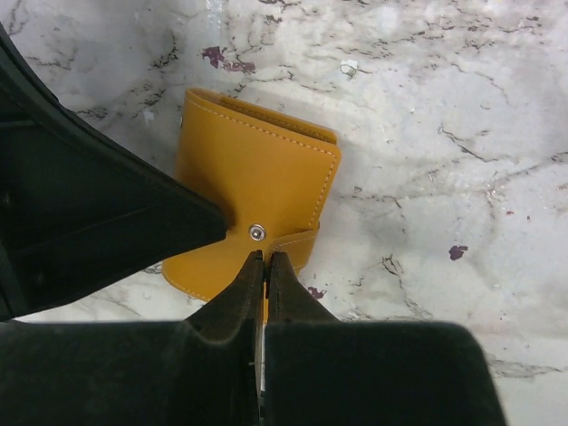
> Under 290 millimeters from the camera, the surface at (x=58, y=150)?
Yep
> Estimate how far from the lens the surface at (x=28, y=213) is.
~120 millimeters
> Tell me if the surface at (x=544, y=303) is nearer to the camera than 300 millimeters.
Yep
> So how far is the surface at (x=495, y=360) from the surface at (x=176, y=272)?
~190 millimeters
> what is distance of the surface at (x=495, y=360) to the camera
~203 millimeters
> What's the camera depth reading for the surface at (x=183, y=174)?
~174 millimeters
